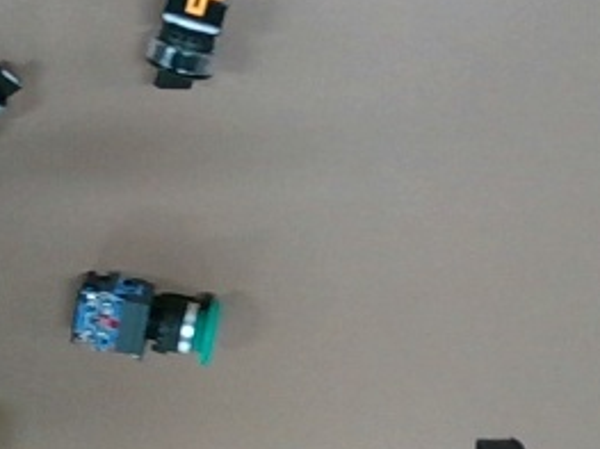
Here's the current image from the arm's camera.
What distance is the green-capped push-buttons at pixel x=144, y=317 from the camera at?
48.6 centimeters.
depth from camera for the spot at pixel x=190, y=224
49.5 centimeters.
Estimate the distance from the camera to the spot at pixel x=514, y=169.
48.9 centimeters.
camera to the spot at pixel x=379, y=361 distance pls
53.3 centimeters.
